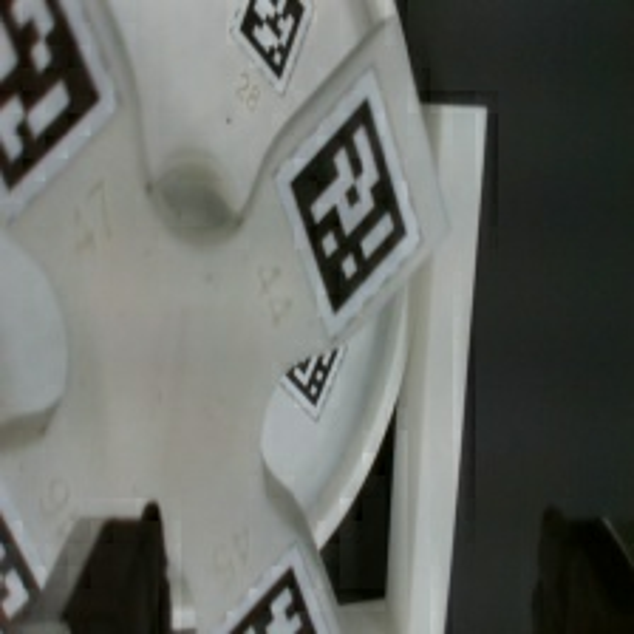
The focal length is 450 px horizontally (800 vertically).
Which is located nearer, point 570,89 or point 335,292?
point 335,292

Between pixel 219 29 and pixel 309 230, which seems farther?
pixel 219 29

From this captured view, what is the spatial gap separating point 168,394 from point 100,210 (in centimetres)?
2.4

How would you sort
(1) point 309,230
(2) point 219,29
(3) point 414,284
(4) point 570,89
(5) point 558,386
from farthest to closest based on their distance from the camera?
(5) point 558,386 → (4) point 570,89 → (3) point 414,284 → (2) point 219,29 → (1) point 309,230

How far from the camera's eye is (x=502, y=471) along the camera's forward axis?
0.26 m

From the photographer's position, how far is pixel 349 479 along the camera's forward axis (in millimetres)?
219

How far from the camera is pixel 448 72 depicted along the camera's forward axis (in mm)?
213

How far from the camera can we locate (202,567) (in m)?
0.10

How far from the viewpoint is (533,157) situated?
22.9 centimetres

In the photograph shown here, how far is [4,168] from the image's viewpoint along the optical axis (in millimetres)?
83

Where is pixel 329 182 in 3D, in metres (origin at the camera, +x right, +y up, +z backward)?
(0.002, 0.016, -0.097)

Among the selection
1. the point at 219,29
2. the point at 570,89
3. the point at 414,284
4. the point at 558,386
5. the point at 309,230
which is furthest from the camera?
the point at 558,386

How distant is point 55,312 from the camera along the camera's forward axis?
0.617 feet

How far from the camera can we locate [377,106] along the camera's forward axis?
0.317 feet

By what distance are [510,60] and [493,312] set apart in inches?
2.82

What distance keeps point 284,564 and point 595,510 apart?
0.25 metres

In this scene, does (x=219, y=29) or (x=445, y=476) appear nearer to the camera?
(x=219, y=29)

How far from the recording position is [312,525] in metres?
0.22

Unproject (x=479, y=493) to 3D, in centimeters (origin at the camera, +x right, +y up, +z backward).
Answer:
(9.0, -5.8, -25.4)

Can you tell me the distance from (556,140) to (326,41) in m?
0.12

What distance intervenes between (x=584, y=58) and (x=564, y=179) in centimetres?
3.5

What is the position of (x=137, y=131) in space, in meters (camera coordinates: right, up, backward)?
(-0.036, 0.020, -0.088)

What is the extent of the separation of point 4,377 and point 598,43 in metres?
0.29
